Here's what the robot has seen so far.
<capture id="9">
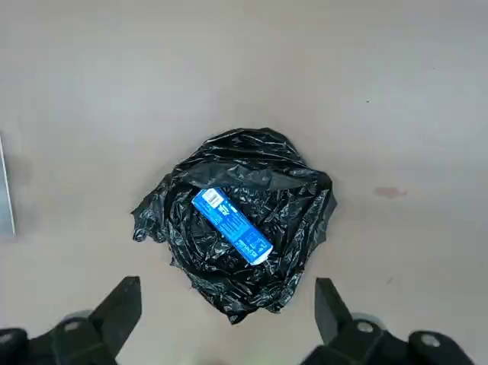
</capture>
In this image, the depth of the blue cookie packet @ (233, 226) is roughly 57.2 cm.
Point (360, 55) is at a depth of 57.0 cm.
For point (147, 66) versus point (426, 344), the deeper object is point (147, 66).
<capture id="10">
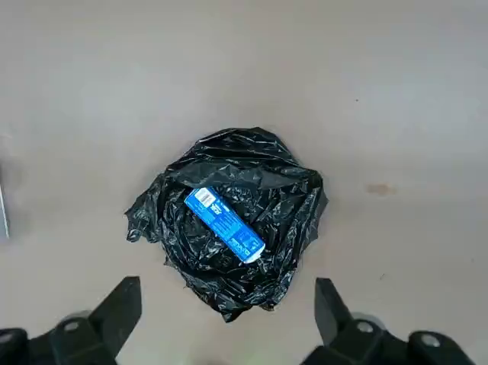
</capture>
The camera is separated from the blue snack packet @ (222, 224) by 57.6 cm.
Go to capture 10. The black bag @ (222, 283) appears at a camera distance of 61.9 cm.
